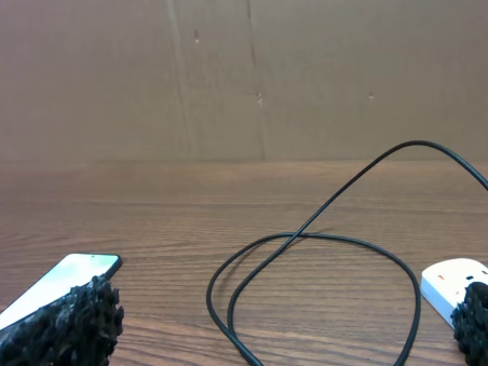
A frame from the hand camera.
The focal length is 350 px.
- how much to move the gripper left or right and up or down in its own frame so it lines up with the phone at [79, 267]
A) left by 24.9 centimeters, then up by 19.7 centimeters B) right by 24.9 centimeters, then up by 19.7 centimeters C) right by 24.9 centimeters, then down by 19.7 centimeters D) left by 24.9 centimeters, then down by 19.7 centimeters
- D)
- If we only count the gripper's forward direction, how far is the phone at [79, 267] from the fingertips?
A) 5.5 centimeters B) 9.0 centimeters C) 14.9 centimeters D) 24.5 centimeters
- D)
